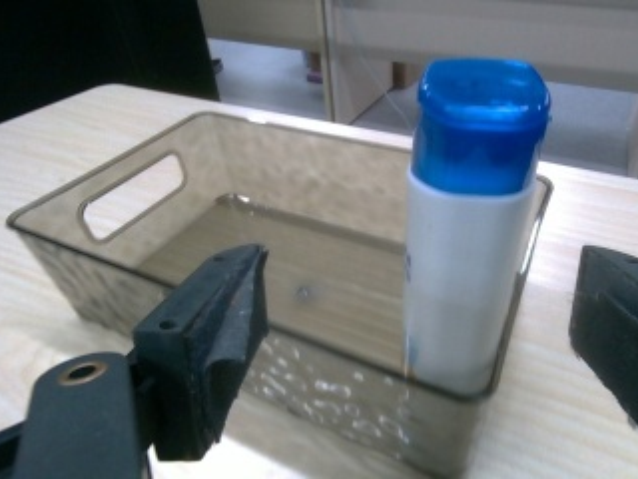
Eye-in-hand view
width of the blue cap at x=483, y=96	3 cm.
